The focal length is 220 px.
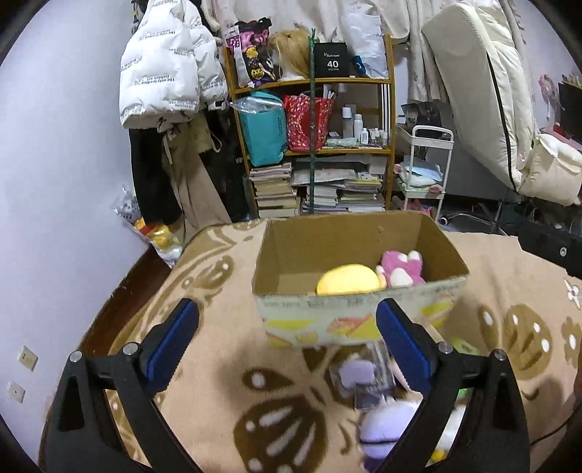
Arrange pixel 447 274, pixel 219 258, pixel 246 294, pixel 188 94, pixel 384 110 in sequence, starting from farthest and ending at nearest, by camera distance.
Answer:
pixel 384 110 > pixel 188 94 > pixel 219 258 > pixel 246 294 > pixel 447 274

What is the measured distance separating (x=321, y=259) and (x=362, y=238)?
0.072 metres

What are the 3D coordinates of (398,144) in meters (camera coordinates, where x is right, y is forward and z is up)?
(0.518, 0.900, 0.436)

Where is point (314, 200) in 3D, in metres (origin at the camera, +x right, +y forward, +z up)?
(0.130, 1.088, 0.180)

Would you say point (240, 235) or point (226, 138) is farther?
point (226, 138)

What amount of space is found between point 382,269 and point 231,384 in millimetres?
269

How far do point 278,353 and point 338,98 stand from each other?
115.7cm

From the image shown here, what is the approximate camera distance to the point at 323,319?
221 millimetres

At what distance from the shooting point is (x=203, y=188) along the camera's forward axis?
0.977 metres

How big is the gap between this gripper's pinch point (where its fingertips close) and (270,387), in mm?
177

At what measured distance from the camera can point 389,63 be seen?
0.640m

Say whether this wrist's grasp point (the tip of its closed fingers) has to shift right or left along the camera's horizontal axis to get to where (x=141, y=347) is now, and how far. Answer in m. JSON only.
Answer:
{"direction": "left", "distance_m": 0.055}

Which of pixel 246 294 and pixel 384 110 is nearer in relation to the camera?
pixel 246 294

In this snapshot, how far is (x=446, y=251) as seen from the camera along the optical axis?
0.239 metres

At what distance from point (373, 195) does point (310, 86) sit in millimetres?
601

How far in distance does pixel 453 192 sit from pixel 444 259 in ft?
4.341

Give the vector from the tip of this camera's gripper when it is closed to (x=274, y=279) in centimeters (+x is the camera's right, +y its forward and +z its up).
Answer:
(-2.0, 19.5, -2.7)

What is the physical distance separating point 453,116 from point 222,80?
3.564ft

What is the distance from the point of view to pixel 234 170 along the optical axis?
1.079 m

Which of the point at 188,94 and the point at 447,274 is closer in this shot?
the point at 447,274

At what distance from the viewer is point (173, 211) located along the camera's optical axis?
3.044 feet

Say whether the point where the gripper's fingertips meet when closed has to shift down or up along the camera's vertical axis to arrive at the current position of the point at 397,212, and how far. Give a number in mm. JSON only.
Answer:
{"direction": "up", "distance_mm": 71}

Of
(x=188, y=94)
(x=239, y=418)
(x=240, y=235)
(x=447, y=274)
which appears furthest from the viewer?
(x=188, y=94)

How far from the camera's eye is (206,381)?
0.237 m

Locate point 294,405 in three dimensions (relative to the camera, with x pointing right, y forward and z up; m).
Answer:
(0.008, 0.207, -0.195)

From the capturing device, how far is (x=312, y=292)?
1.123ft

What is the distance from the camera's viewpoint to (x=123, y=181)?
2.844 feet
